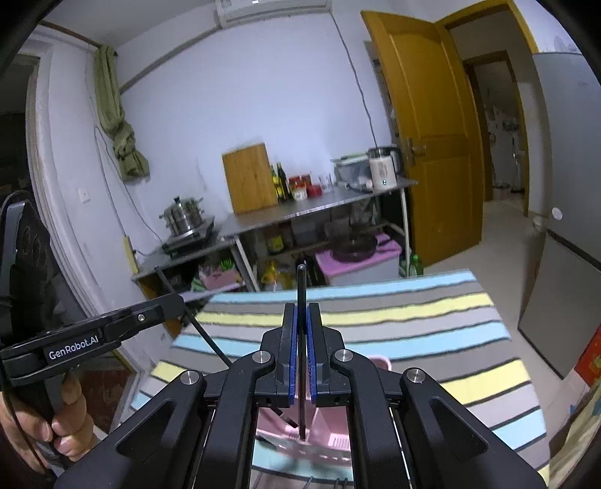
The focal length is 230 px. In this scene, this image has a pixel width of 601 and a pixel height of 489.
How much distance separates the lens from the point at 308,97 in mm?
1351

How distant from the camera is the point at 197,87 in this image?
1213 millimetres

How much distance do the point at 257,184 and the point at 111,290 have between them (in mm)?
1137

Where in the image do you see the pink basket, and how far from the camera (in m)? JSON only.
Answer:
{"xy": [334, 432], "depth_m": 0.238}

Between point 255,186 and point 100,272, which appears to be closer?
point 100,272

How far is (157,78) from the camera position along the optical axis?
1.11 metres

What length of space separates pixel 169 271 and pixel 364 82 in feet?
6.33

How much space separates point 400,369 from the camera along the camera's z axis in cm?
30.7

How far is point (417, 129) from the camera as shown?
46.84 inches

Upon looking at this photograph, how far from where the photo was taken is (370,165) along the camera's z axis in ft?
4.05

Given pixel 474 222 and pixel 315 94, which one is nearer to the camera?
pixel 315 94

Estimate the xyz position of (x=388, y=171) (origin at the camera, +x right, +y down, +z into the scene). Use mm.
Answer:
(504, -454, 1174)

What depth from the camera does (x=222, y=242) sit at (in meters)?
1.20

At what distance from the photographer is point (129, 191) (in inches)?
51.01

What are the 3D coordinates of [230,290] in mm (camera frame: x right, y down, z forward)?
(-405, 226, 1309)

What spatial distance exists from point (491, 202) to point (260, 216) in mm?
3004

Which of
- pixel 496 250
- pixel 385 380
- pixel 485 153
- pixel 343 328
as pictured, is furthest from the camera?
pixel 485 153

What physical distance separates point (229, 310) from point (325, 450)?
1.614 feet
